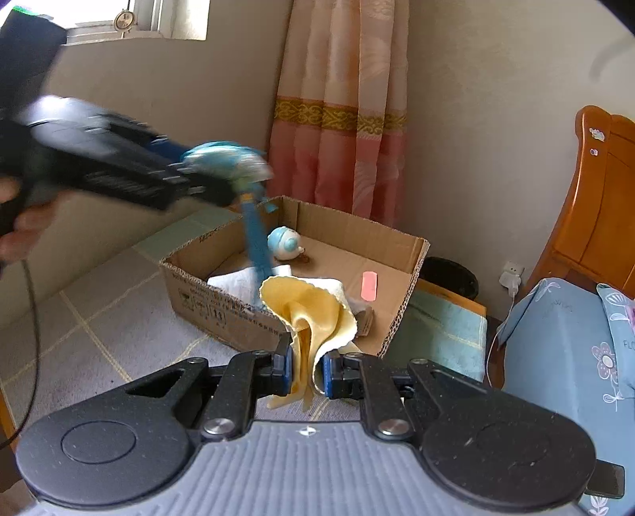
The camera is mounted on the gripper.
Prompt: What's the camera-distance offset of the black bin at (448,275) beyond the white cloth at (237,284) (centimetres)?
Response: 73.1 centimeters

Prompt: How far away does the small blue-white round toy at (284,243) sit from the point where this was shot (centimetres)?
Response: 40.1 centimeters

Prompt: Guess how far the folded yellow cloth at (313,313) is from the lens. I need it in centimetres.
Response: 12.0 centimeters

Prompt: How far away from the viewer does the surface at (369,292) sit (centimetres)?
Response: 38.6 centimeters

Prompt: Can you tell how far the box at (222,305) is from the camera (centimetres)?
Response: 27.8 centimeters

